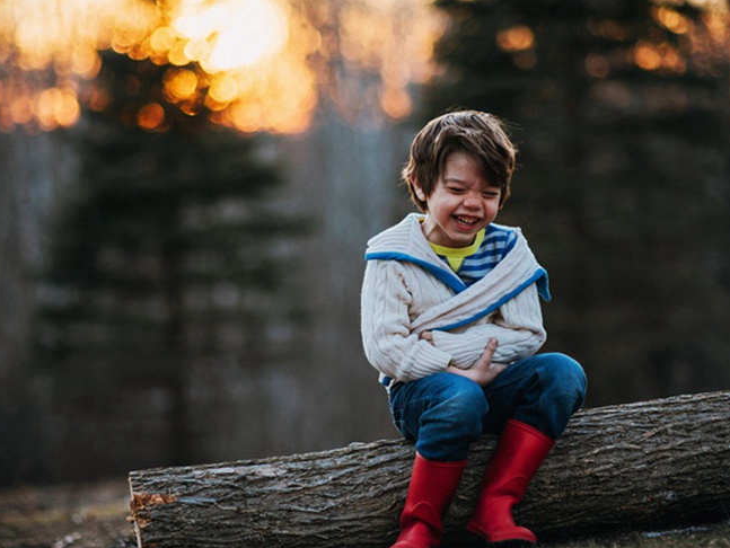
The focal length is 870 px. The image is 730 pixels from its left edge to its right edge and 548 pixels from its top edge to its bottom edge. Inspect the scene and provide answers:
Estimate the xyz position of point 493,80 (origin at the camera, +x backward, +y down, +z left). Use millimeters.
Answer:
(-11885, -2657, -1767)

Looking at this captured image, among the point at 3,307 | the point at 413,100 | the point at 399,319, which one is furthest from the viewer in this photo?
the point at 413,100

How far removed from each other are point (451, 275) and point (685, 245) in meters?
10.5

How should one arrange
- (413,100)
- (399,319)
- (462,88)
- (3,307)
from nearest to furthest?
1. (399,319)
2. (462,88)
3. (3,307)
4. (413,100)

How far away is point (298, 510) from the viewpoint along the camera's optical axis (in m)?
3.90

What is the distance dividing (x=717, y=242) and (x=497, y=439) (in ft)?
38.4

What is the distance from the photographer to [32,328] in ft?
42.7

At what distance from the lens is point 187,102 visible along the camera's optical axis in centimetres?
1263

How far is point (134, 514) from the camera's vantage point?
3871 millimetres

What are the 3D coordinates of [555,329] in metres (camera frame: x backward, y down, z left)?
(-11.87, 0.77, -2.62)

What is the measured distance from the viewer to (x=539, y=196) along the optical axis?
1198cm

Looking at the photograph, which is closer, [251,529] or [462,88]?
[251,529]

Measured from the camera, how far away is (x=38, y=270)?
12.5 metres

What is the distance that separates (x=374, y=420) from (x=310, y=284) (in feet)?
12.8

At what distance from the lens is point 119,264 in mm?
13434

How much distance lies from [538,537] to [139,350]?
9.55 metres

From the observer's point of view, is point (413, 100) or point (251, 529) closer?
point (251, 529)

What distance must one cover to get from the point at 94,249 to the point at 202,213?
1.68 metres

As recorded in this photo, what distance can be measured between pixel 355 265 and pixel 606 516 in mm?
18815

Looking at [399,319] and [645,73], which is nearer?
[399,319]

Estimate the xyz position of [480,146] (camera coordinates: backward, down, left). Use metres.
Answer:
(-3.78, -0.56, -0.50)

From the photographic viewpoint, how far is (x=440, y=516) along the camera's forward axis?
12.4ft

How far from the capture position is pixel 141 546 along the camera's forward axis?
152 inches
